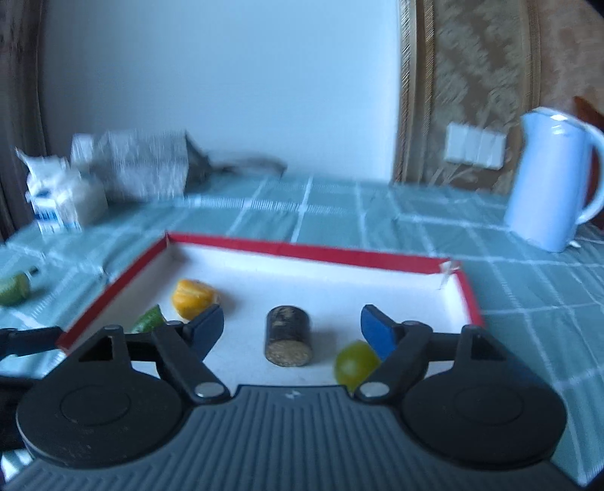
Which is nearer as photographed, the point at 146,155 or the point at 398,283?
the point at 398,283

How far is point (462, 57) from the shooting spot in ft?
1.51

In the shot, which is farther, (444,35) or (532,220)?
(444,35)

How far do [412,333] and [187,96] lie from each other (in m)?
0.77

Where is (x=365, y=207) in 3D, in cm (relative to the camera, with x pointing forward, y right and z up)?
(44.6, 11.9, 5.5)

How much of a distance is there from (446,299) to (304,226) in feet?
0.70

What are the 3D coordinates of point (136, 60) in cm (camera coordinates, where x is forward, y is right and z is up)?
(60.1, -45.9, 53.0)

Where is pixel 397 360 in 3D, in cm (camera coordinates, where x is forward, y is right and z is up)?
(6.8, 2.9, -3.3)

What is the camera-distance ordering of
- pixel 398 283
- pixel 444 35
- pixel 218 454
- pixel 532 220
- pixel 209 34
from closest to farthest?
pixel 218 454
pixel 398 283
pixel 532 220
pixel 444 35
pixel 209 34

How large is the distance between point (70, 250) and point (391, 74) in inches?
28.48

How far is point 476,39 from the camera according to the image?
0.43m

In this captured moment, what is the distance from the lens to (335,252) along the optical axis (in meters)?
0.28

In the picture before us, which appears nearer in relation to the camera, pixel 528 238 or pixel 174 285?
pixel 174 285

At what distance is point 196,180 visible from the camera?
51.7cm

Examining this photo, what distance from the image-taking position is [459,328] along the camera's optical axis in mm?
203

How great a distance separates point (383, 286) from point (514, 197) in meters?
0.35

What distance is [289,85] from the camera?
0.60 metres

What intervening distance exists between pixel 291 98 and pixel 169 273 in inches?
20.48

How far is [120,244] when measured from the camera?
0.34 metres

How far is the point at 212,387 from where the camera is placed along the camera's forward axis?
57mm

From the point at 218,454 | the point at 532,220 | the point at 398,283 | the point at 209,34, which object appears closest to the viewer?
the point at 218,454

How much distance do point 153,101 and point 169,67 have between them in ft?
0.36

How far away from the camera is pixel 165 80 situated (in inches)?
24.77
